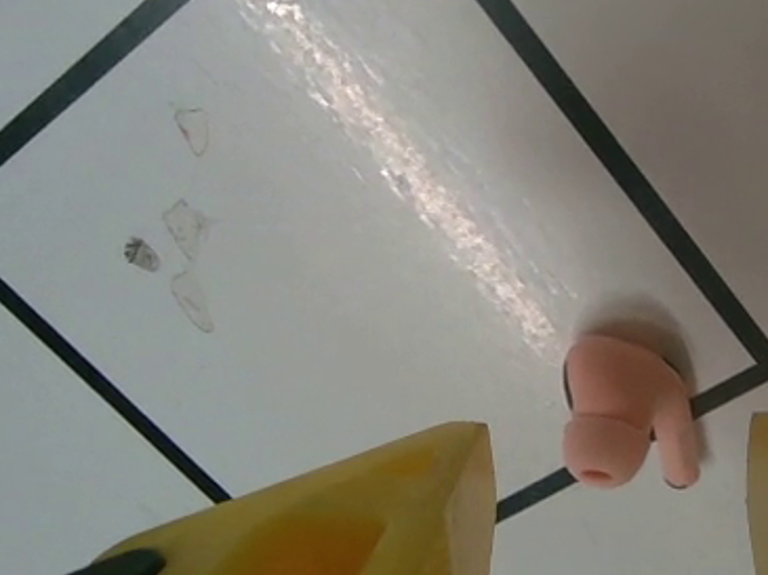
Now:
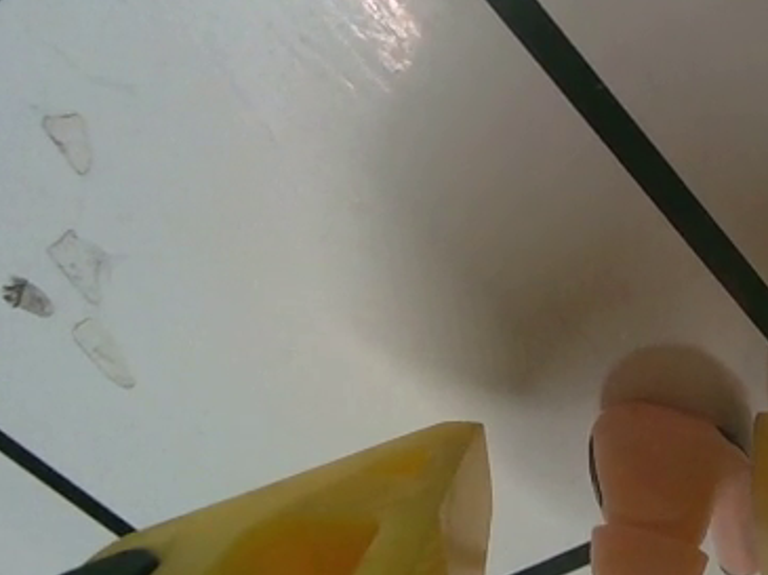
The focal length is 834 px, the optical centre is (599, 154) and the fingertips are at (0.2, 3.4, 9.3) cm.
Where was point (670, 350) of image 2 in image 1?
[627, 296]
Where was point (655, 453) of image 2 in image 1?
[614, 376]
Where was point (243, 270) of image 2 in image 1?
[310, 233]
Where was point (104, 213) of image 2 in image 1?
[210, 186]
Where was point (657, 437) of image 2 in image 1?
[616, 363]
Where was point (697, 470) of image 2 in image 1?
[645, 389]
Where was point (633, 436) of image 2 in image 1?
[598, 362]
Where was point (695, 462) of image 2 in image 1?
[644, 383]
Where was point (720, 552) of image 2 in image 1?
[662, 463]
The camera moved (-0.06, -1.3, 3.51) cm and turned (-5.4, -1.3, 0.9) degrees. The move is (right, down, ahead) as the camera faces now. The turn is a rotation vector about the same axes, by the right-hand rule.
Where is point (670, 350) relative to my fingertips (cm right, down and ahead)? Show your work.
Same point in image 1: (627, 296)
Lens distortion: small
With the camera's turn undone = (627, 296) rotated by (5.4, 1.3, -0.9) degrees = (647, 216)
Shift in y = 216 − 350 = -134 px
Pixels from centre = 216 − 154 = 62 px
Depth = (focal length × move down − pixels from centre × move ahead) ÷ shift = (834 × (-1.3) − 62 × 3.51) ÷ (-134) = (-1084.2 − 217.62) ÷ (-134) = -1301.82 ÷ (-134) = 9.7 cm
Right of the camera = (x − centre x) × depth ÷ focal length = (670 − 599) × 9.7 ÷ 834 = 0.8 cm
Down from the camera = (y − centre y) × depth ÷ focal length = (350 − 154) × 9.7 ÷ 834 = 2.3 cm
From the fingertips = (right, down, depth) − fingertips = (0.8, 2.3, 9.7) − (0.2, 3.4, 9.3) = (0.6, -1.1, 0.4) cm
Between the fingers? maybe
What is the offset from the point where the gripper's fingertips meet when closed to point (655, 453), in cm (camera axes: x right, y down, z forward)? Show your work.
Same point in image 1: (614, 376)
Lens distortion: small
With the camera's turn undone = (614, 376) rotated by (5.4, 1.3, -0.9) degrees = (635, 293)
Shift in y = 293 − 453 = -160 px
Pixels from centre = 293 − 154 = 139 px
Depth = (focal length × move down − pixels from centre × move ahead) ÷ shift = (834 × (-1.3) − 139 × 3.51) ÷ (-160) = (-1084.2 − 487.89) ÷ (-160) = -1572.09 ÷ (-160) = 9.8 cm
Right of the camera = (x − centre x) × depth ÷ focal length = (655 − 599) × 9.8 ÷ 834 = 0.7 cm
Down from the camera = (y − centre y) × depth ÷ focal length = (453 − 154) × 9.8 ÷ 834 = 3.5 cm
From the fingertips = (right, down, depth) − fingertips = (0.7, 3.5, 9.8) − (0.2, 3.4, 9.3) = (0.5, 0.1, 0.5) cm
Between the fingers? yes
